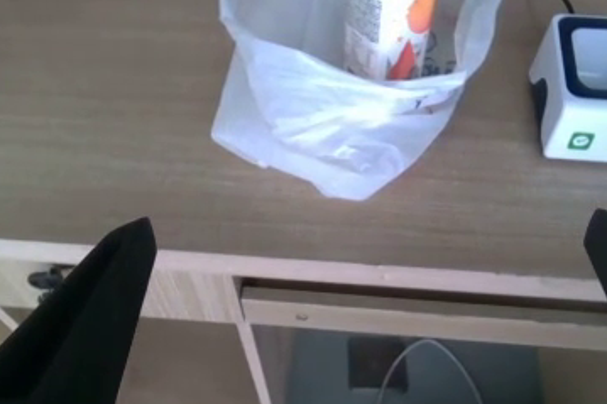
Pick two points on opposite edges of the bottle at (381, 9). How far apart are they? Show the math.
Real size ~ 6.4 cm
Edge pixels: (347, 7), (433, 13)
Size in the image = sqrt((433 - 347)**2 + (13 - 7)**2) = 86 px
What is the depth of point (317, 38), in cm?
50.2
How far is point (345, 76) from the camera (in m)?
0.36
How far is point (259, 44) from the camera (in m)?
0.38
